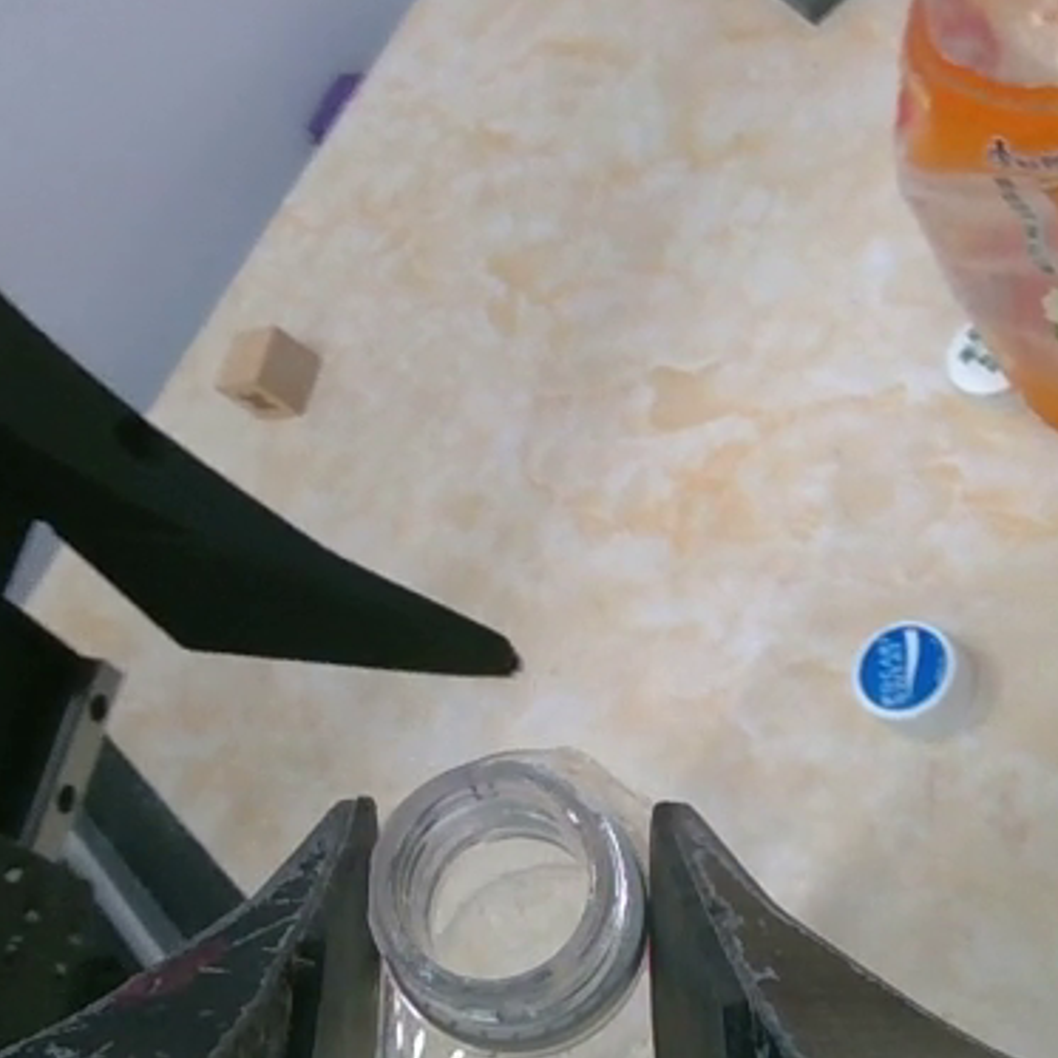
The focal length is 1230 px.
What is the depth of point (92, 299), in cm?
67.6
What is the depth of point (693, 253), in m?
0.459
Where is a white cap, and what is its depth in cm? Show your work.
Location: (911, 676)
Edges: (861, 653), (972, 703)
Apparent size = sqrt((972 - 861)^2 + (703 - 653)^2) = 122 px
Physical size: about 3.2 cm
Distance = focal length * physical size / apparent size = 1230 * 3.2 / 122 = 32.3 cm
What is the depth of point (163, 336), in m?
0.707
